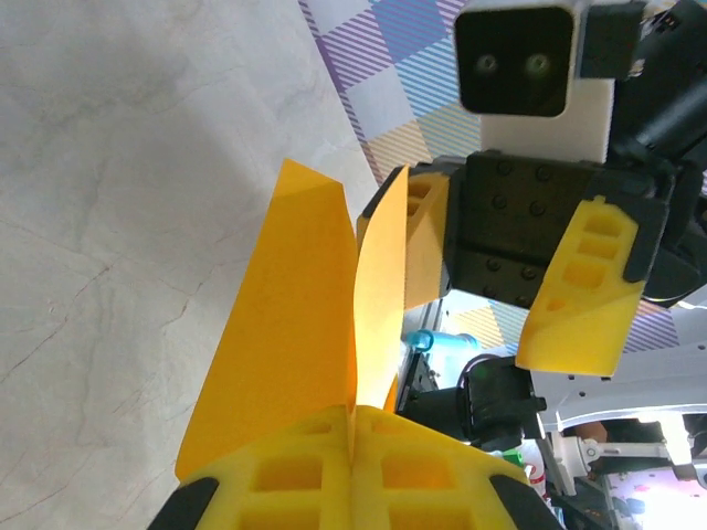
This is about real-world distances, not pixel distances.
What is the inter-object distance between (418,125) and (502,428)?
0.467 meters

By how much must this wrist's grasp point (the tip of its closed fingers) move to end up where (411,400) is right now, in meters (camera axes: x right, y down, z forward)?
(0.075, 0.123, 0.419)

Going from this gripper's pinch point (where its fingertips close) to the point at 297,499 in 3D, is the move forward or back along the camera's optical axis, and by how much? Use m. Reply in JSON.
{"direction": "back", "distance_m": 0.034}

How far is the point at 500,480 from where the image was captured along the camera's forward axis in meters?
0.062

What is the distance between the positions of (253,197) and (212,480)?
32.7 centimetres

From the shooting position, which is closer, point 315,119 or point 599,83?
point 599,83

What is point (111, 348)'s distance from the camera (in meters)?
0.223

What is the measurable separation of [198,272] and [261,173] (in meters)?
0.135

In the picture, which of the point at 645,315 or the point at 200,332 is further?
the point at 645,315

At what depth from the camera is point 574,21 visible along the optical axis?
0.459ft

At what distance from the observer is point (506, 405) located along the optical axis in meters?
0.438

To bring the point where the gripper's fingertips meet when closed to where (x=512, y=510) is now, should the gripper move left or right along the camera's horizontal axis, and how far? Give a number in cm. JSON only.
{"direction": "right", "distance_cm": 2.1}

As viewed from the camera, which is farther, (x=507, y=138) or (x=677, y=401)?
(x=677, y=401)

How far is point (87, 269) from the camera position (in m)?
0.224

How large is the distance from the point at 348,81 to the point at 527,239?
23.20 inches

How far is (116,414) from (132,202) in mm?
122

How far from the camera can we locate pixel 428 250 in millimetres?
177

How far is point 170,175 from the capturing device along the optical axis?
0.966 feet

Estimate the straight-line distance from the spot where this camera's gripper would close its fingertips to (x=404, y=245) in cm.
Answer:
8.0

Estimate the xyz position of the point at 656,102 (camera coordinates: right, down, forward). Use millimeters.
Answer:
(143, -76, 199)

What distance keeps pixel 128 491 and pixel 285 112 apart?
38.3 centimetres

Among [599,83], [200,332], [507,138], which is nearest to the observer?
[599,83]

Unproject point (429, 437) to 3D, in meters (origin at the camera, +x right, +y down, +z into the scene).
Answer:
(0.014, 0.030, 0.075)

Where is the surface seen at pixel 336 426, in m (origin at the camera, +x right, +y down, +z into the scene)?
(-0.002, 0.030, 0.080)

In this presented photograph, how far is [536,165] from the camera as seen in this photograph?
0.573 ft

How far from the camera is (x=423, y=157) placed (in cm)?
70.7

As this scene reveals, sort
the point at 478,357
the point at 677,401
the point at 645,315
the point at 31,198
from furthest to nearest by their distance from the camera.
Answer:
1. the point at 645,315
2. the point at 478,357
3. the point at 677,401
4. the point at 31,198
